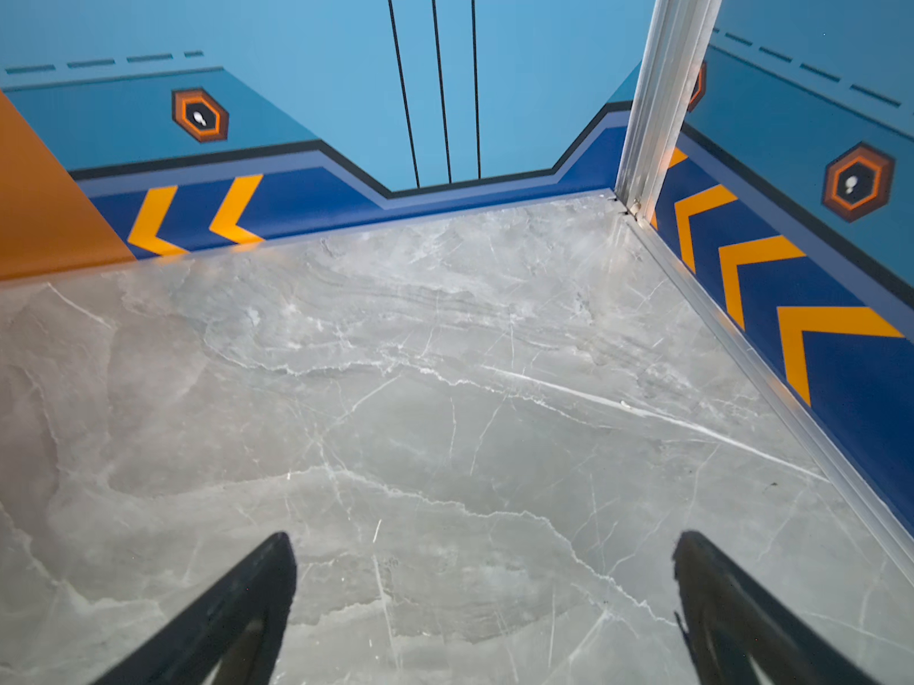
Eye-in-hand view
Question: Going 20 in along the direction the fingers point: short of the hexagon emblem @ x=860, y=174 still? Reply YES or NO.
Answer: NO

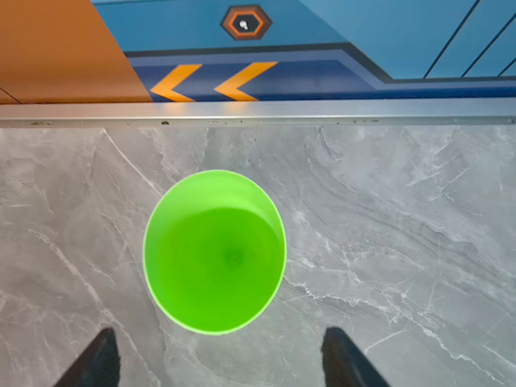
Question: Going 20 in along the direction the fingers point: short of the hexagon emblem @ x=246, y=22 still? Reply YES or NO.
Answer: NO

